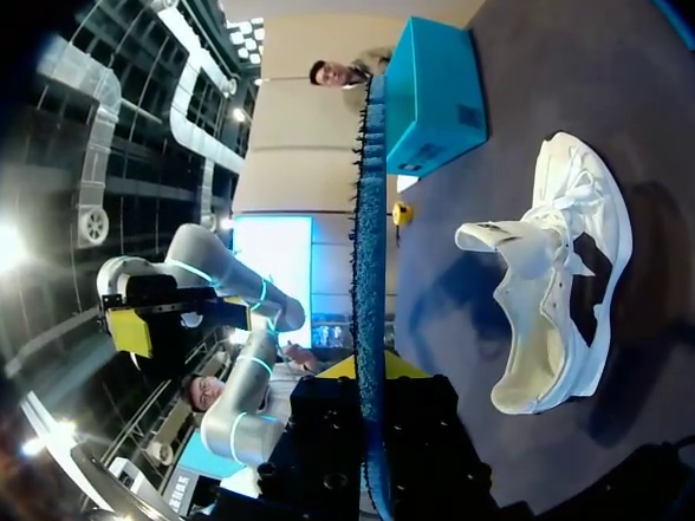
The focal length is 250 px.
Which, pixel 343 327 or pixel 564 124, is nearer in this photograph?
pixel 564 124

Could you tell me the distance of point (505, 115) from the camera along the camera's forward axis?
294 mm

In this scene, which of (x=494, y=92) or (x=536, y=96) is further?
(x=494, y=92)

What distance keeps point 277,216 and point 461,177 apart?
160.4 centimetres

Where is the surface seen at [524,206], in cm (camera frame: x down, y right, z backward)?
(-7.9, 24.9, -28.3)

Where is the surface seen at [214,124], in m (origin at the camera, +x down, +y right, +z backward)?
(-3.590, -3.674, -5.268)

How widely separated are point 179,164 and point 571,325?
21.696 feet

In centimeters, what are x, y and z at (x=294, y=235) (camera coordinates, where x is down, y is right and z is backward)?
(-18.9, -40.5, -187.5)

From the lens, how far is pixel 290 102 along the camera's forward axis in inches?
79.44

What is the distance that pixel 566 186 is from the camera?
0.141 meters

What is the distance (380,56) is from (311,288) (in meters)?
1.796

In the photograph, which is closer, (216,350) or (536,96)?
(536,96)

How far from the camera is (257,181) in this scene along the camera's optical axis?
1.985 m

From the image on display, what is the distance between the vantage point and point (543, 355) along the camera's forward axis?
0.638 feet

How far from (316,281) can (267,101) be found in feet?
6.000

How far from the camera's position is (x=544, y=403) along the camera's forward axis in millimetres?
141

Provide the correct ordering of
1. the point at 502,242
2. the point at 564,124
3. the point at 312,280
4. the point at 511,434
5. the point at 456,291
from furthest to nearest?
the point at 312,280, the point at 456,291, the point at 511,434, the point at 564,124, the point at 502,242

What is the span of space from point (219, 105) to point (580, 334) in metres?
7.581

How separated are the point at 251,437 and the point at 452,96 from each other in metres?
0.734

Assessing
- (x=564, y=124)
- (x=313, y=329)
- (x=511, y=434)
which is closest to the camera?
(x=564, y=124)

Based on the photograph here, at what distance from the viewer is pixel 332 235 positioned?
199.4 centimetres

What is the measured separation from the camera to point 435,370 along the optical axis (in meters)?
0.581

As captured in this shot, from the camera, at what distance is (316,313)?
2240mm
